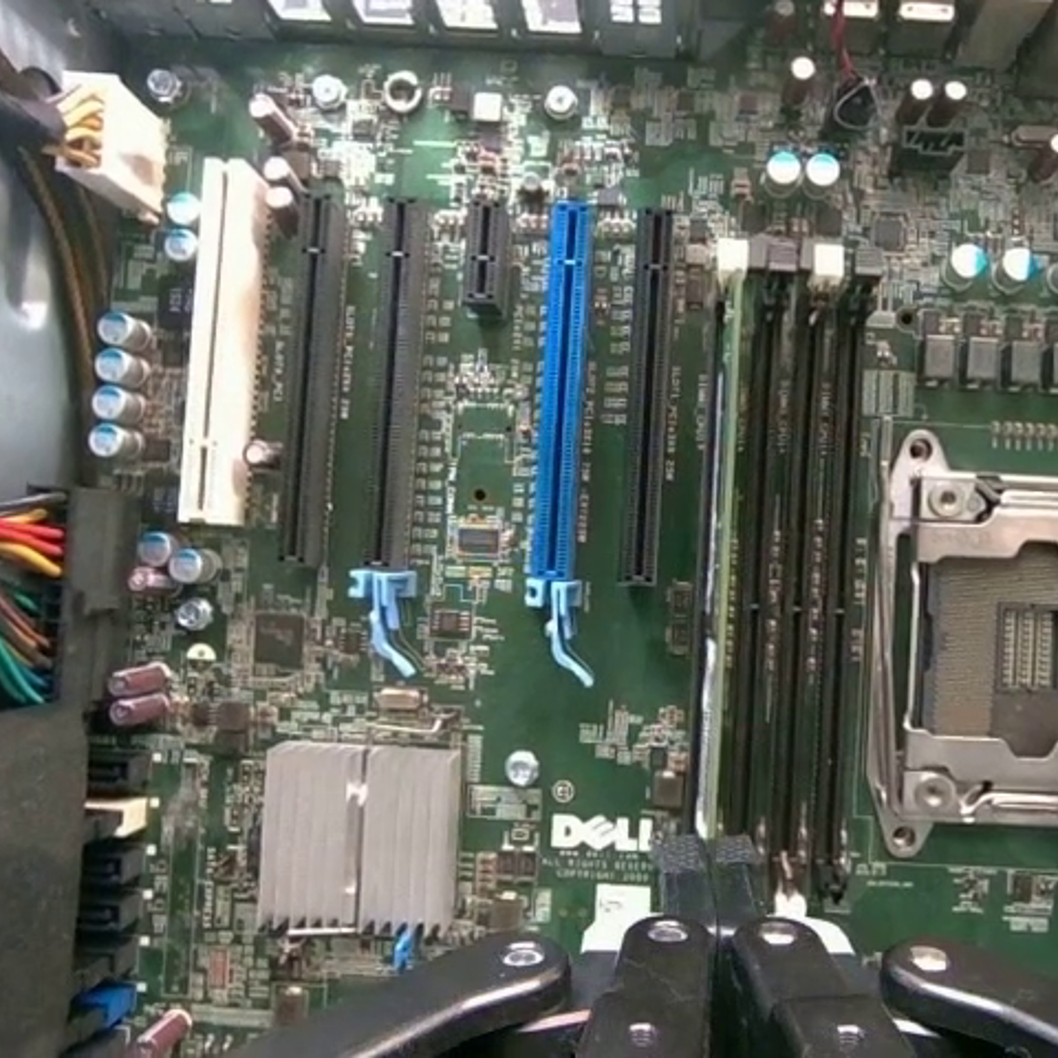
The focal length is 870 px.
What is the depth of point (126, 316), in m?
0.21
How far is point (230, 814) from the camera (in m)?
0.21
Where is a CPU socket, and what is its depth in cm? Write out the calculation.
Pixel: (1023, 684)
Opposite edges: (1026, 824), (1037, 478)
Apparent size = √((1037 - 1026)² + (824 - 478)²) = 346 px
Real size ≈ 8.4 cm
Distance = focal length · real size / apparent size = 870 · 8.4 / 346 = 21.1 cm
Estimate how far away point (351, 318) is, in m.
0.22
